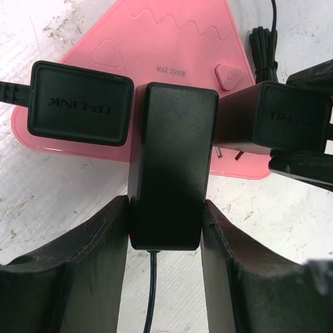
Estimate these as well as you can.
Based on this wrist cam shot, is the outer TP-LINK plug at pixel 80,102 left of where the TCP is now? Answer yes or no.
yes

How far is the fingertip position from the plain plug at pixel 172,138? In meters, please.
Distance is 0.042 meters.

